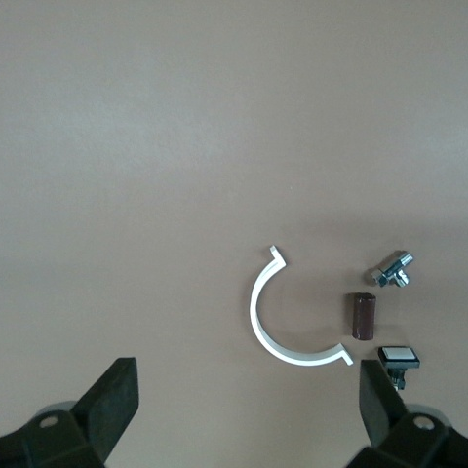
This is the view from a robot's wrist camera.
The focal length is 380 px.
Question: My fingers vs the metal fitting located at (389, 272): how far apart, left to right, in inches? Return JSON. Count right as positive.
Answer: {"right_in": 7}

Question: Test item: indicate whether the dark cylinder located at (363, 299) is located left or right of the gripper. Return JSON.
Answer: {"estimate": "right"}

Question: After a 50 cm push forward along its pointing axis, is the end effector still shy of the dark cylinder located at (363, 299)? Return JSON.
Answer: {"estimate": false}

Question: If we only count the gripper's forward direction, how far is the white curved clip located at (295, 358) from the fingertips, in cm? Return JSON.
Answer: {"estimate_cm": 36}

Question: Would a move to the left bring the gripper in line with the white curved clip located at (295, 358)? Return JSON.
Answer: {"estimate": false}

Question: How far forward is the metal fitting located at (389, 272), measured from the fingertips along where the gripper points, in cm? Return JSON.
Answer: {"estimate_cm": 35}

